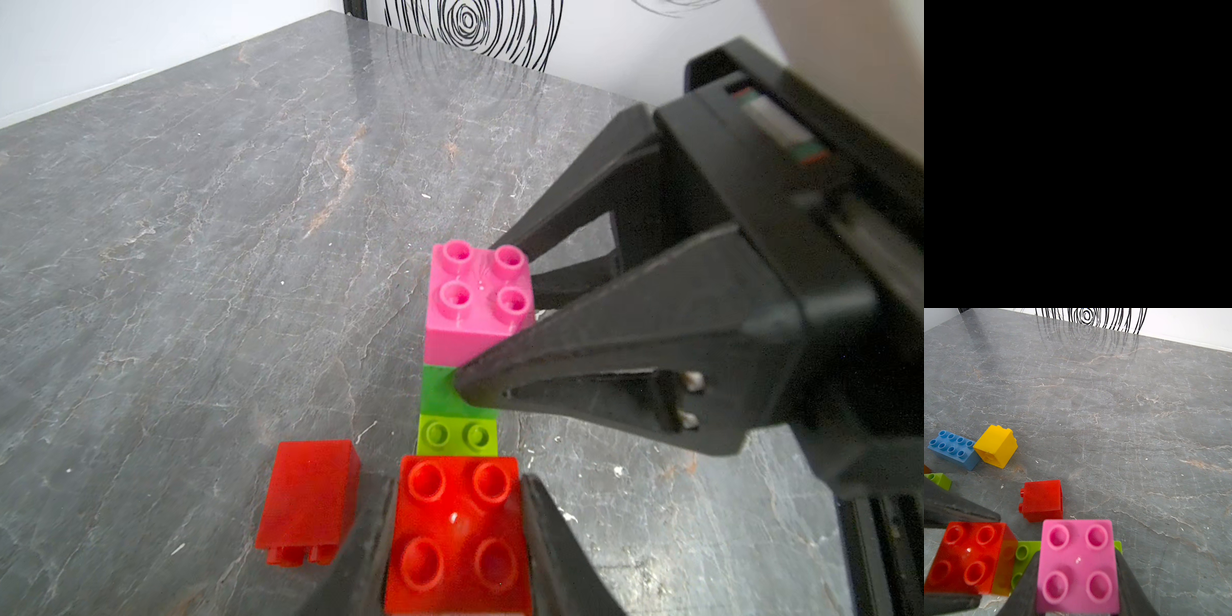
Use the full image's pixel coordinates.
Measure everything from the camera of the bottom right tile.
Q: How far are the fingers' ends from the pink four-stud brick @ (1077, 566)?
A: 2.9 centimeters
